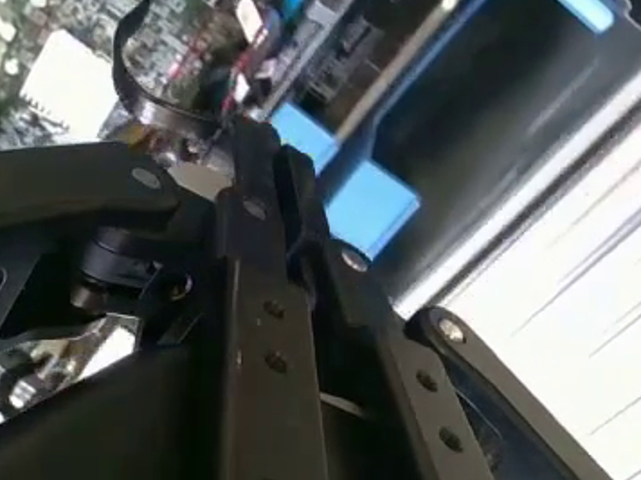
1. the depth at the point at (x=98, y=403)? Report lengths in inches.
approximately 3.0 in
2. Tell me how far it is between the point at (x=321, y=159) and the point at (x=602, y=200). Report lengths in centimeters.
approximately 21.1 cm
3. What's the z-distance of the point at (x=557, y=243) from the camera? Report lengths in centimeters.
approximately 38.4 cm
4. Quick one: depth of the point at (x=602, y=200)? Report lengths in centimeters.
approximately 36.9 cm
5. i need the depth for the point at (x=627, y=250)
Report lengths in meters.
approximately 0.379 m
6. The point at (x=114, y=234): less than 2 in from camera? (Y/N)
N
